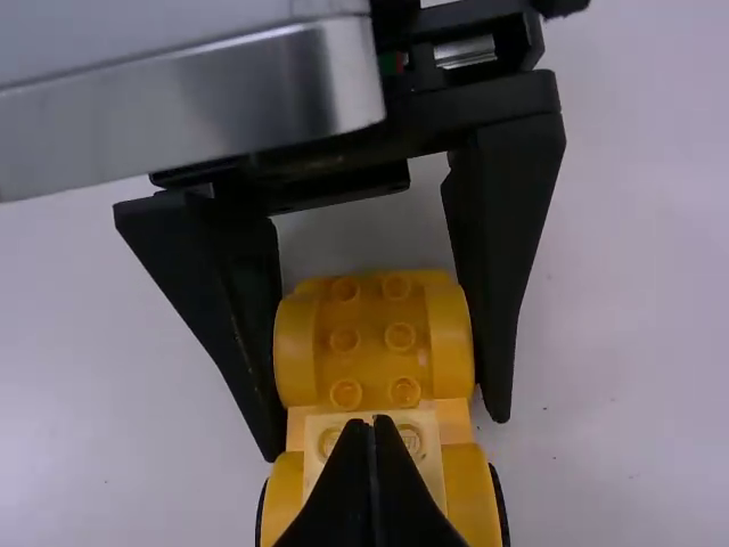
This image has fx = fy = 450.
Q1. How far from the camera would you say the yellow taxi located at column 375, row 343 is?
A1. Approximately 11.1 centimeters.

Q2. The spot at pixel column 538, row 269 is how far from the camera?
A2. Approximately 15.7 centimeters.

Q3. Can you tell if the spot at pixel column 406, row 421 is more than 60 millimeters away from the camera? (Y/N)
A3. Y.

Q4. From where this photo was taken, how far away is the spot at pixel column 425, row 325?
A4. Approximately 11.1 centimeters.

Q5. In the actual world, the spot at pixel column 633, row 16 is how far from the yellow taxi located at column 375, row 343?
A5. Approximately 21.1 centimeters.

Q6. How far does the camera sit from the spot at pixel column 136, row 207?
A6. Approximately 9.6 centimeters.

